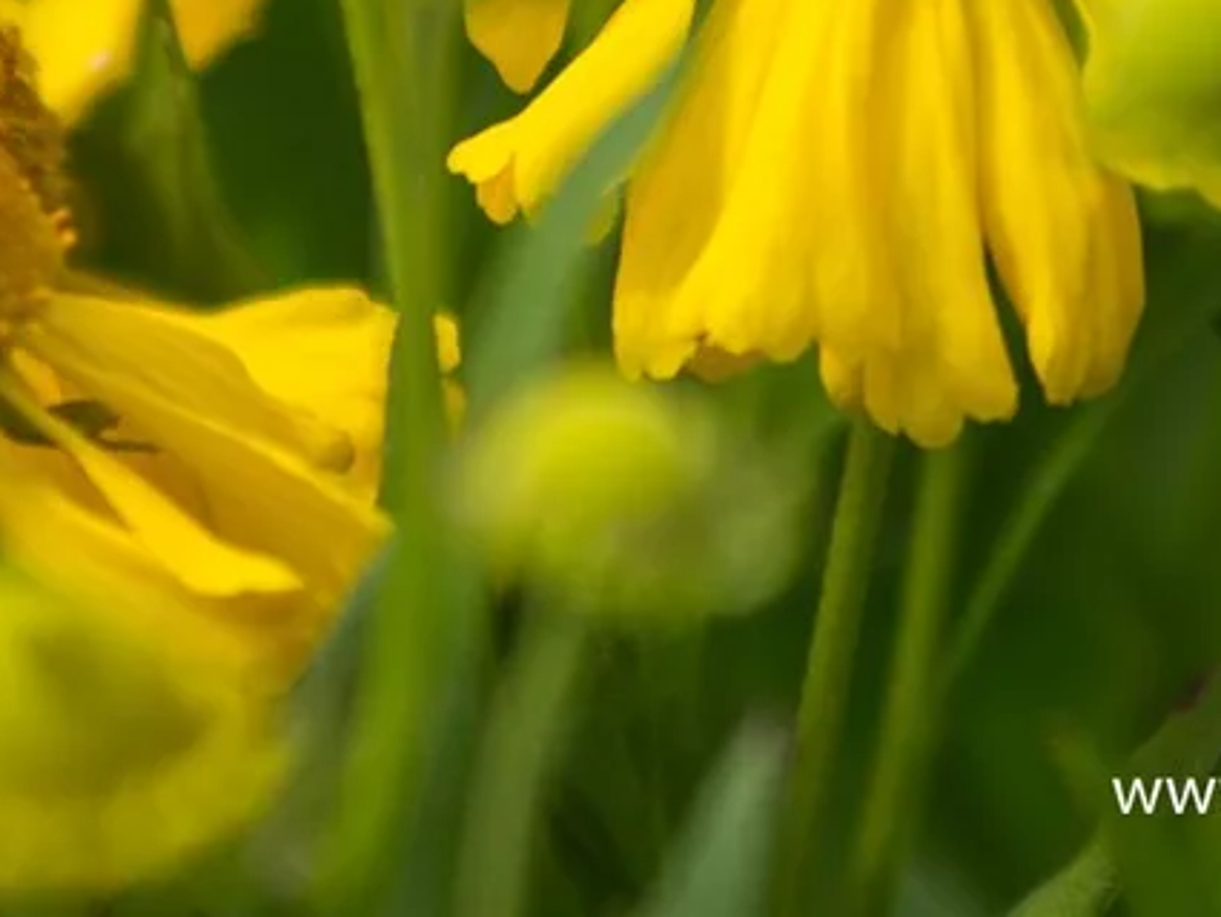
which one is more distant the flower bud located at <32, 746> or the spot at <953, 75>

spot at <953, 75>

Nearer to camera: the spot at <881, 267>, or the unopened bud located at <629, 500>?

unopened bud located at <629, 500>

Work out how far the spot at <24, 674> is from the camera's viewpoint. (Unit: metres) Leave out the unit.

0.164

